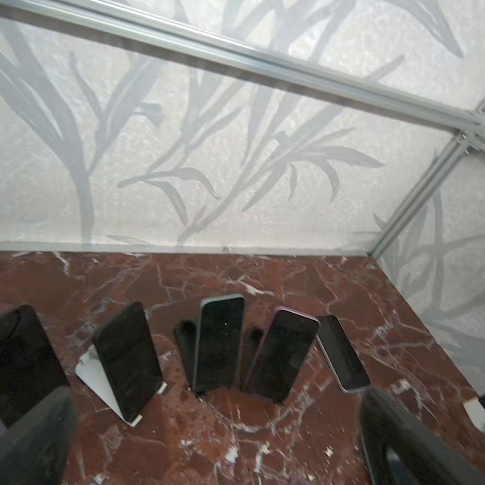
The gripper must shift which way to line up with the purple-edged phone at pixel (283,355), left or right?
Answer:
Right, as far as I can tell.
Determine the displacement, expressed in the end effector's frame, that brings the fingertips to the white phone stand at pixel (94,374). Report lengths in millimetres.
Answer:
The gripper should go 176 millimetres left, 263 millimetres down and 233 millimetres forward.
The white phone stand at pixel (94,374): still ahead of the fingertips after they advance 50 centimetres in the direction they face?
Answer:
no
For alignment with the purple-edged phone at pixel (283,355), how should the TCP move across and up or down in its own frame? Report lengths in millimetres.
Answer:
Go 101 millimetres right and 252 millimetres down.
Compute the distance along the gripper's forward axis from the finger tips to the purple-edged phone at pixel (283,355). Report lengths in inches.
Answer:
9.9 inches along the approach axis.
